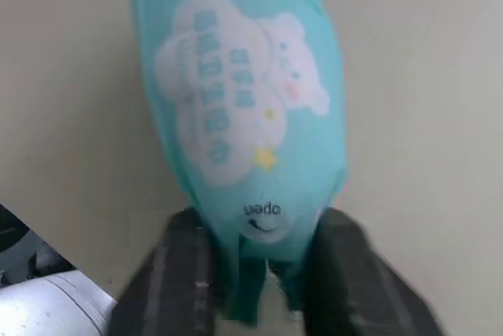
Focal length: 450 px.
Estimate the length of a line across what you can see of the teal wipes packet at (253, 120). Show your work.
Physical span ≈ 3.6 cm
Opposite edges: (159, 135), (344, 107)
Span in the image = √((344 - 159)² + (135 - 107)²) = 187 px
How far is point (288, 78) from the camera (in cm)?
8.0
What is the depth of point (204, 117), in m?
0.079
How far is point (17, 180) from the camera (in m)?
0.122
